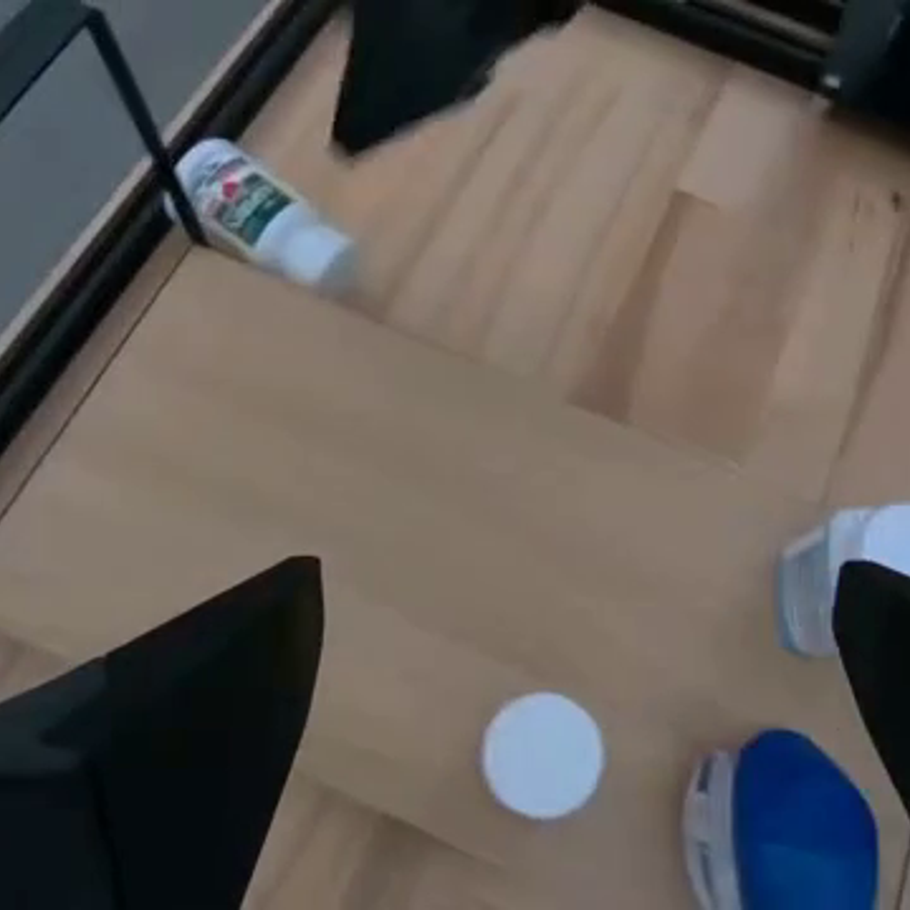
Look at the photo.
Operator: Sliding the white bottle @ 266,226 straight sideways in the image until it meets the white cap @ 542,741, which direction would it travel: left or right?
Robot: Right
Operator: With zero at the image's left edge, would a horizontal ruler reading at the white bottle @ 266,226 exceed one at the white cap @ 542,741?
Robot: No
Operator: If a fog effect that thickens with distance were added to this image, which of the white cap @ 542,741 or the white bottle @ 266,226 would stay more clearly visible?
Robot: The white cap
